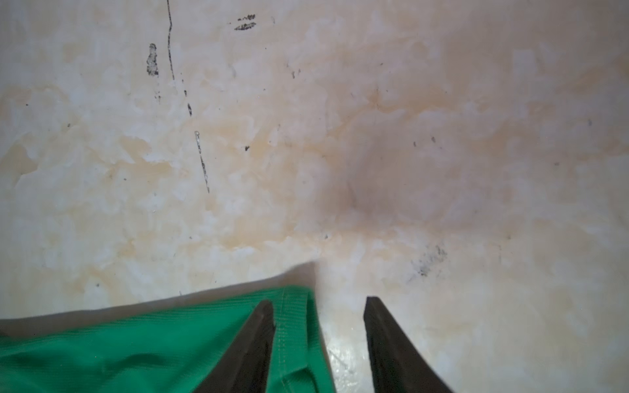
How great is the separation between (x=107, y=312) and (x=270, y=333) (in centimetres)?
16.4

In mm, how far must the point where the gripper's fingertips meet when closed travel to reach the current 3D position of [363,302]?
59

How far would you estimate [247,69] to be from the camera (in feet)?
0.497

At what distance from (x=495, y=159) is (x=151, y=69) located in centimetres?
24.0

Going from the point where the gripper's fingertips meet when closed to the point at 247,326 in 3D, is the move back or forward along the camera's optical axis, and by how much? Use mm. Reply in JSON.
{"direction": "back", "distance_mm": 18}

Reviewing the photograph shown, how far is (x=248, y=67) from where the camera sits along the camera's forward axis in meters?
0.152

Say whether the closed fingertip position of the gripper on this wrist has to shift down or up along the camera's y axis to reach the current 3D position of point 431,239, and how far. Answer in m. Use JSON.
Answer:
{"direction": "up", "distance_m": 0.023}

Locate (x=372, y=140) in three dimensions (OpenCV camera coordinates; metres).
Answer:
(0.035, -0.031, 0.140)

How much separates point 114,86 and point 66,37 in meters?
0.058

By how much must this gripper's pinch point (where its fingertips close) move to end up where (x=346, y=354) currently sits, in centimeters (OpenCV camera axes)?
(1.9, 4.9, 5.0)

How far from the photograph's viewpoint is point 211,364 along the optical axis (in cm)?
14.7

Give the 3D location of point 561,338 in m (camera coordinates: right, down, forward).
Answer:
(0.140, 0.079, 0.127)

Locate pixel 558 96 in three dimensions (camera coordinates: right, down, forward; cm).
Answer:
(13.7, -5.1, 12.5)

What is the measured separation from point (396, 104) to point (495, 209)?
83 millimetres

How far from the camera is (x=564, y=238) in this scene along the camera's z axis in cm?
12.6

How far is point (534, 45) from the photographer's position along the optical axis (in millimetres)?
127

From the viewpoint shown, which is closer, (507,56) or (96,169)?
(507,56)

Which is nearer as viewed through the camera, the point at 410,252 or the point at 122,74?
the point at 410,252

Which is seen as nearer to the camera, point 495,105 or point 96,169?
point 495,105

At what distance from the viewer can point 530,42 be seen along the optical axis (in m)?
0.127

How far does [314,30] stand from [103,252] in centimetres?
21.8

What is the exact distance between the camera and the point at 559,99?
12.5 cm

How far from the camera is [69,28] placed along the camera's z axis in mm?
172

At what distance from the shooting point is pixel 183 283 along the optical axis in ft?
0.526

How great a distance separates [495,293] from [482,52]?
135mm
